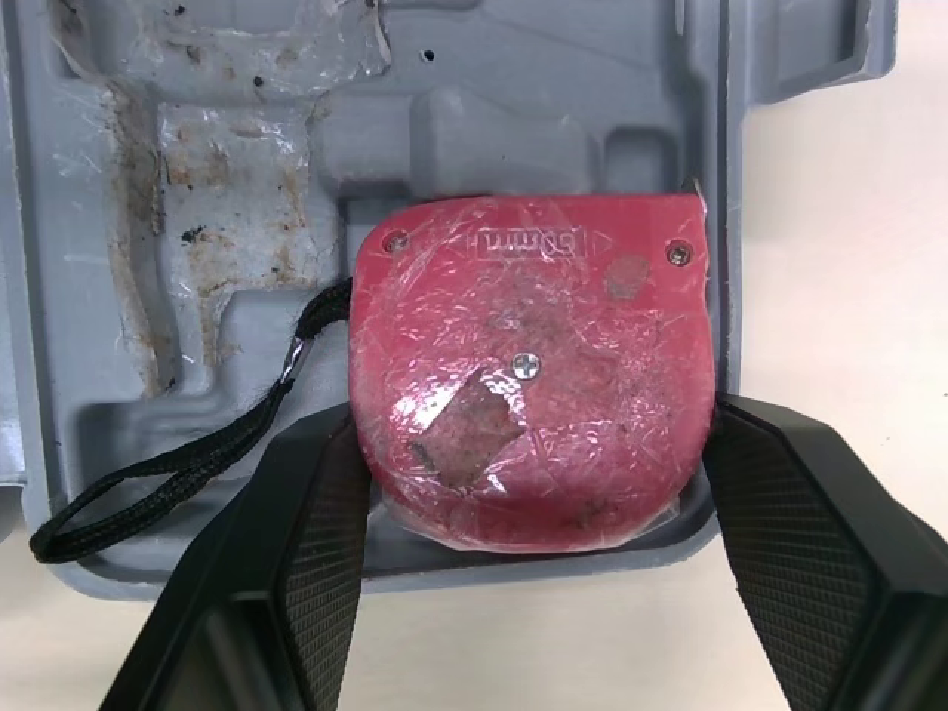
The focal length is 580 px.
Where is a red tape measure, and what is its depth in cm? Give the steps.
Position in the image: (528, 385)
Edge pixels: (349, 383), (713, 364)
Size in the image = √((713 − 349)² + (383 − 364)²) = 364 px
Real size ≈ 5.7 cm
Distance = focal length × real size ÷ size in the image = 580 × 5.7 ÷ 364 = 9.1 cm
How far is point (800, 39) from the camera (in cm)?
10.2
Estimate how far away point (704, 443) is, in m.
0.09
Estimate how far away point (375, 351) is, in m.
0.09
